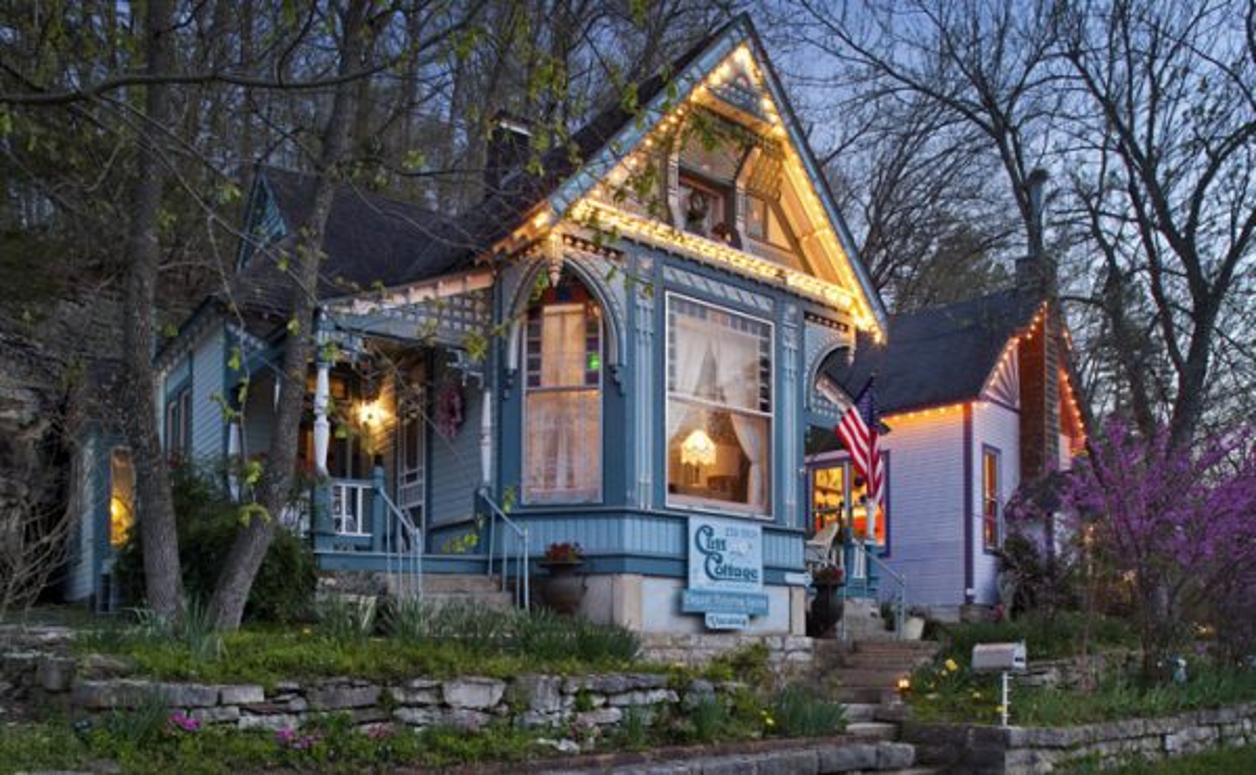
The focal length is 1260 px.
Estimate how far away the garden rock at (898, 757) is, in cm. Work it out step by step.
Endpoints: (881, 756), (915, 756)
True size ≈ 27.6 cm
Size in the image = 915 - 881 = 34 px
Distance from the camera = focal length * true size / size in the image = 1260 * 27.6 / 34 = 1022.8 cm
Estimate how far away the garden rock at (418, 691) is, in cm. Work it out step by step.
Endpoints: (390, 694), (441, 691)
True size ≈ 32.4 cm
Size in the image = sqrt((441 - 390)^2 + (694 - 691)^2) = 51 px
Distance from the camera = focal length * true size / size in the image = 1260 * 32.4 / 51 = 800.5 cm
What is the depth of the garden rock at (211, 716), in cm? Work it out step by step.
Endpoints: (190, 715), (239, 715)
True size ≈ 28.1 cm
Size in the image = 239 - 190 = 49 px
Distance from the camera = focal length * true size / size in the image = 1260 * 28.1 / 49 = 722.6 cm
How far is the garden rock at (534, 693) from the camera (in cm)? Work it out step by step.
Endpoints: (513, 684), (561, 684)
True size ≈ 32.7 cm
Size in the image = 561 - 513 = 48 px
Distance from the camera = focal length * true size / size in the image = 1260 * 32.7 / 48 = 858.4 cm
